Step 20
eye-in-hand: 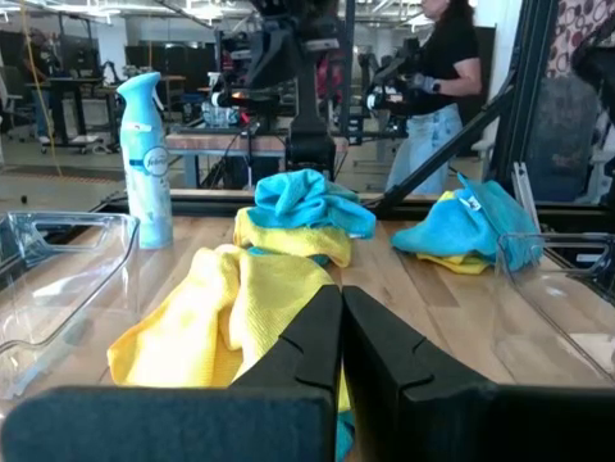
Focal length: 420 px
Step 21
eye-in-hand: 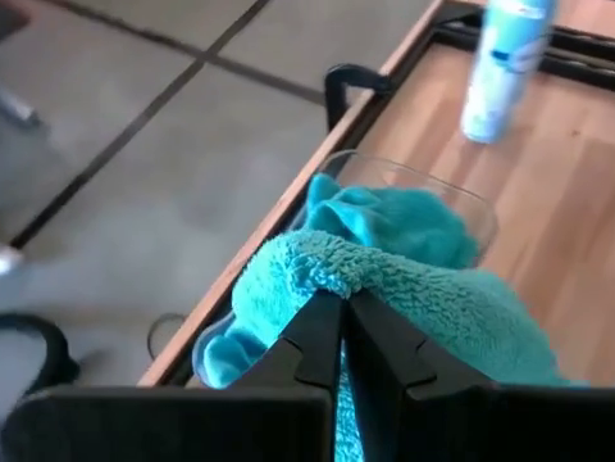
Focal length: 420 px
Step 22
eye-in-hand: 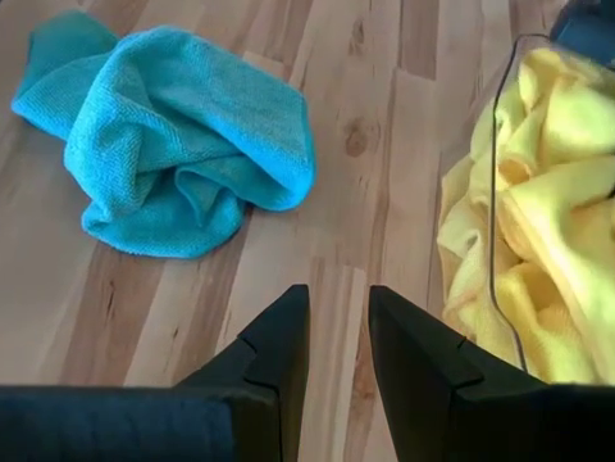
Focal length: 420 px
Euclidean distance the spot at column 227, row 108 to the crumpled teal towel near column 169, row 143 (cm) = 4.6
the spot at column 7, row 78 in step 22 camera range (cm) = 28.5
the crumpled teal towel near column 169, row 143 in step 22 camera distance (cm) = 24.3
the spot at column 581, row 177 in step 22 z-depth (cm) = 24.0
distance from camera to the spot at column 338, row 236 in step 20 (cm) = 58.0
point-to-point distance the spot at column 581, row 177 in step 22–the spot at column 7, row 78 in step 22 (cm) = 37.8
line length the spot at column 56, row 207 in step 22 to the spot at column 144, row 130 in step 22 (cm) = 7.9
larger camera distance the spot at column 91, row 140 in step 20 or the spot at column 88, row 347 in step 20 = spot at column 91, row 140 in step 20
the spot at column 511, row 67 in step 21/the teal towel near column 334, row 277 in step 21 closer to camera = teal towel near column 334, row 277 in step 21
